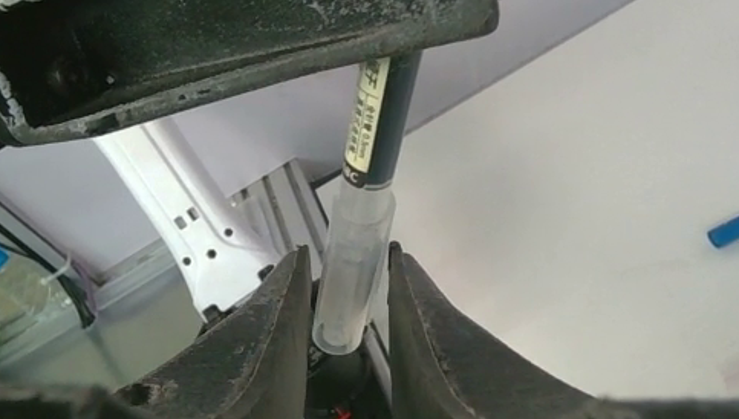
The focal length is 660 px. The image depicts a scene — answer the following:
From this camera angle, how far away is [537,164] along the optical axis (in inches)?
24.63

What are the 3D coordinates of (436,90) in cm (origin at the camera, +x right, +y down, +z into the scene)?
(7.9, -14.1, 78.3)

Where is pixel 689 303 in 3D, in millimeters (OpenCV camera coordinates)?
(230, 68, 480)

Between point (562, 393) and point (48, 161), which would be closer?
point (562, 393)

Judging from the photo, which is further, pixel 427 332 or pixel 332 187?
pixel 332 187

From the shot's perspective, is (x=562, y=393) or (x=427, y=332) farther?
(x=427, y=332)

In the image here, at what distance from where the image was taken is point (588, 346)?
492 mm

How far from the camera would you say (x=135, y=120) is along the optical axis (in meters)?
0.107

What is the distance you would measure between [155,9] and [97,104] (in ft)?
0.068

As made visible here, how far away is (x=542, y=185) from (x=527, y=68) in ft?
0.574

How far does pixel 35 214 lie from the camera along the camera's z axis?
711mm

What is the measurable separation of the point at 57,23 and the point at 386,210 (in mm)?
68

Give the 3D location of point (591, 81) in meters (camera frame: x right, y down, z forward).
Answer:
(0.225, -0.130, 0.670)

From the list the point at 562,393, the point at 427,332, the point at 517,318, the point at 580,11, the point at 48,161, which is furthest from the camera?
the point at 580,11

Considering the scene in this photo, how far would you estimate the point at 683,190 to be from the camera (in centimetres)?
54.2

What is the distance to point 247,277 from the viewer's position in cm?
44.8

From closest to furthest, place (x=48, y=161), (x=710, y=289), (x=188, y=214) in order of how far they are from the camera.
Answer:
(x=188, y=214), (x=710, y=289), (x=48, y=161)

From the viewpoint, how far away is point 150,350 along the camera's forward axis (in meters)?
0.681

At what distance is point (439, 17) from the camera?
0.300 feet

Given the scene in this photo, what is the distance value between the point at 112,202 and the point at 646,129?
0.558 metres

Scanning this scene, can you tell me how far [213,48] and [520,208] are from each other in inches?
20.53

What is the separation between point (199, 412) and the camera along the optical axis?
67 mm

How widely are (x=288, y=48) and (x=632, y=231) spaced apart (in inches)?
19.41
